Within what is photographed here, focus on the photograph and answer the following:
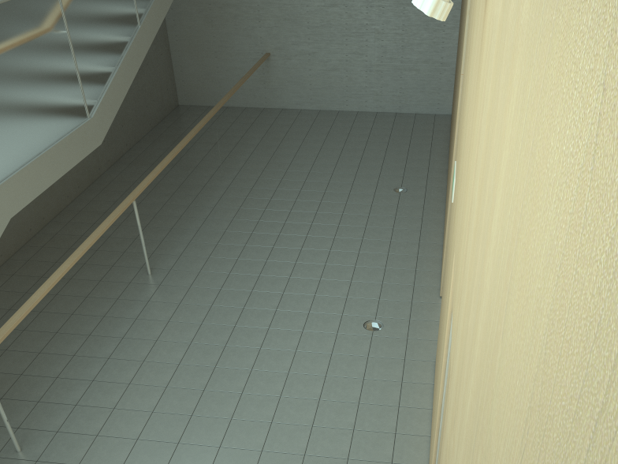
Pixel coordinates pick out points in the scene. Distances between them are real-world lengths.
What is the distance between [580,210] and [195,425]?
496 centimetres

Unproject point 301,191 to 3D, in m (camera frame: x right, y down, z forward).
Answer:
(-0.09, -0.49, 9.13)

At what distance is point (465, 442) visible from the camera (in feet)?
4.00

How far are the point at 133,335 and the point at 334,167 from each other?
4509 mm

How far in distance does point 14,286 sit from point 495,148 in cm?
683

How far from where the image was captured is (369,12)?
37.7 feet

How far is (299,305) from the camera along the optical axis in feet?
21.6

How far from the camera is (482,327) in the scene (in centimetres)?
109

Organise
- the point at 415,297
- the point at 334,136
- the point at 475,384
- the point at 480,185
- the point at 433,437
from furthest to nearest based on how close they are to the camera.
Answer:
the point at 334,136
the point at 415,297
the point at 433,437
the point at 480,185
the point at 475,384

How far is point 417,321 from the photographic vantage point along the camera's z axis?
6263 millimetres

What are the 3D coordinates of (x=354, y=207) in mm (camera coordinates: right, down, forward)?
(567, -285, 8641)

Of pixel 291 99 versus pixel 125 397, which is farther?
pixel 291 99

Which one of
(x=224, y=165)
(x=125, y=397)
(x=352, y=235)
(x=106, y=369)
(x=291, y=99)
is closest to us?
(x=125, y=397)

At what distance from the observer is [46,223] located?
845cm

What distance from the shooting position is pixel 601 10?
46 cm

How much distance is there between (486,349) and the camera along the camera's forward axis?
0.98m

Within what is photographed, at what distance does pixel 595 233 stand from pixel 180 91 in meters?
12.6

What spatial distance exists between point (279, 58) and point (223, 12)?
1.08 m

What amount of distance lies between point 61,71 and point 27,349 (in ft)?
7.66

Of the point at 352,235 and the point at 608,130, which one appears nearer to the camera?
the point at 608,130

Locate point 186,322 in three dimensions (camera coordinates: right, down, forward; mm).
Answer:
(-1161, 847, 6400)

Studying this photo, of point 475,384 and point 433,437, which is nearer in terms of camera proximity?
point 475,384

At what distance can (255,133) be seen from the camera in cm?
1124
